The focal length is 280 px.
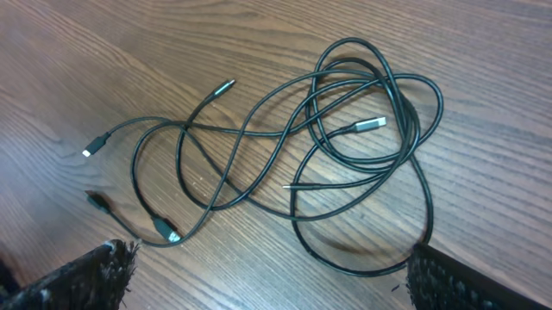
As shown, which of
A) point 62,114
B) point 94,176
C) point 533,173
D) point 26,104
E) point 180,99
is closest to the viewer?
point 533,173

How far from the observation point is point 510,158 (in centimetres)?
23.3

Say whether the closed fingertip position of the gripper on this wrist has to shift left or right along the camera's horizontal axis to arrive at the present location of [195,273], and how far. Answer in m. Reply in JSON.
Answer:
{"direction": "left", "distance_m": 0.088}

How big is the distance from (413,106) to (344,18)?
0.397ft

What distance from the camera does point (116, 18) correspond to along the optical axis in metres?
0.42

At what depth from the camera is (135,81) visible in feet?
1.27

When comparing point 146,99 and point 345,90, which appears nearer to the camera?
point 345,90

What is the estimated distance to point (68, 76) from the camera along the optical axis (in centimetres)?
43.6

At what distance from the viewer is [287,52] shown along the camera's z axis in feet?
1.03

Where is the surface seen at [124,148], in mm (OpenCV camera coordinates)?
(-200, -7, 374)

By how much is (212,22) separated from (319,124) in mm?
201

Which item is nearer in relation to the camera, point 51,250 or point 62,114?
point 51,250

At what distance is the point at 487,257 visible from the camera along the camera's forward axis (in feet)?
0.75

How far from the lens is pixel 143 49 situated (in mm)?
390

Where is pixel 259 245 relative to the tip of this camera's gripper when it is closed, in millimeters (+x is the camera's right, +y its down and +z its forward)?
(-15, 62, 198)

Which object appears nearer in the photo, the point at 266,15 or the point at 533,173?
the point at 533,173

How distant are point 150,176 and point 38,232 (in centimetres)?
21.5

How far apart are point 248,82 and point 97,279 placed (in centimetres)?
27.8

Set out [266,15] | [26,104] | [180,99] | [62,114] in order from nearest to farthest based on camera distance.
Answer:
[266,15]
[180,99]
[62,114]
[26,104]

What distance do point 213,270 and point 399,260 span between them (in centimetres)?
19.1

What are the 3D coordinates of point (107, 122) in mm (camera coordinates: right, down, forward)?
(-235, -43, 393)

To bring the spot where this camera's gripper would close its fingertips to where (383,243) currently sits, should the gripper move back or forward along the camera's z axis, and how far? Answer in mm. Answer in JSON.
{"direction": "forward", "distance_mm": 160}

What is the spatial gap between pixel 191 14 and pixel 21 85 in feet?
1.13

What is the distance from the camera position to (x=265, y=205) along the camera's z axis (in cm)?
29.7

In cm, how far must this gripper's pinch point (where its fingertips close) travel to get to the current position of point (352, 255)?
19.3

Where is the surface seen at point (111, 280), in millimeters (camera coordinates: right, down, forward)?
(-47, 37, 81)

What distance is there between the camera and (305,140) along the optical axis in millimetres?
293
